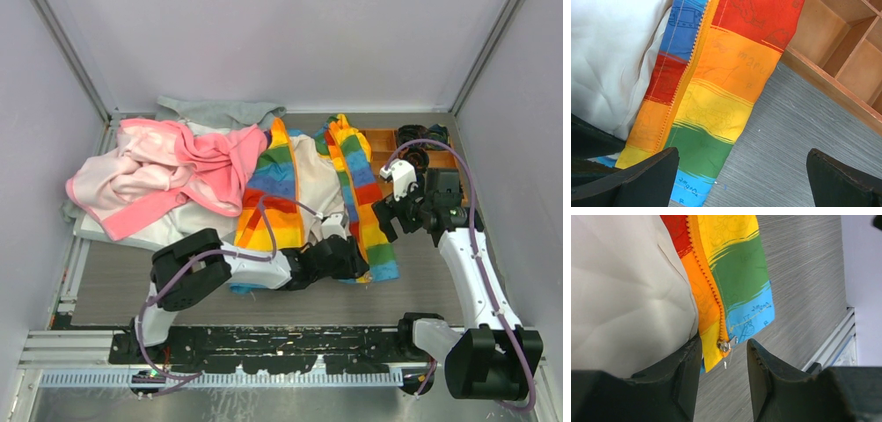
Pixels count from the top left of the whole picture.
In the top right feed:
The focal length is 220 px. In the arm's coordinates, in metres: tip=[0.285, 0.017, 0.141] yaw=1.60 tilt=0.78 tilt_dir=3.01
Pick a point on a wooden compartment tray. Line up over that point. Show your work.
Wooden compartment tray: at (858, 66)
Going straight down, the gripper lands at: (727, 132)
Gap right in the picture ≈ 0.170 m
Gap up in the picture ≈ 0.079 m
Picture right, in the arm's axes = (cos(yaw), sin(yaw)) = (cos(1.60), sin(1.60)) = (-0.029, 1.000)
Picture up, in the arm's axes = (-sin(yaw), cos(yaw)) = (-1.000, -0.029)
Move = gap right × picture right + gap up × picture up = 0.170 × (-0.029, 1.000) + 0.079 × (-1.000, -0.029) = (-0.084, 0.168) m
Target = tip + move = (0.285, 0.017) + (-0.084, 0.168) = (0.201, 0.185) m
Distance to move = √((-0.084)² + 0.168²) = 0.188 m
Lined up already (within 0.02 m)? 0.188 ≥ 0.02, so no
